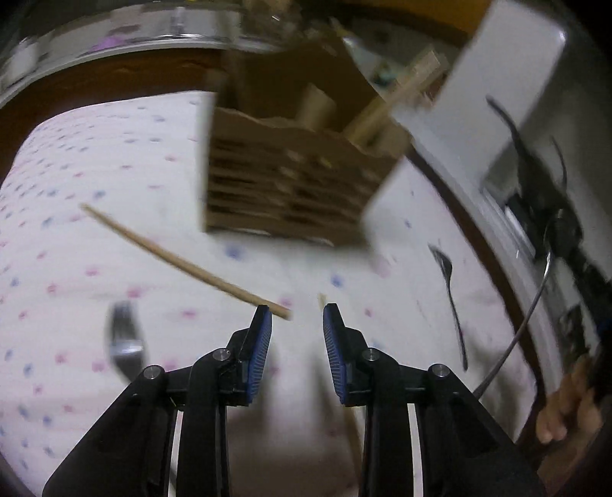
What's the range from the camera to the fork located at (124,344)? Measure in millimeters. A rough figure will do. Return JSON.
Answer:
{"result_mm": 127}
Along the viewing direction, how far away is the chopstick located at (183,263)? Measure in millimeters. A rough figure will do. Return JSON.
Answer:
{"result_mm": 180}
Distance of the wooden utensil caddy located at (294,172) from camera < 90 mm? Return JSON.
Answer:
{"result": false}
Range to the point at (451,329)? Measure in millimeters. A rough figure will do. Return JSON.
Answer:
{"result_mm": 231}
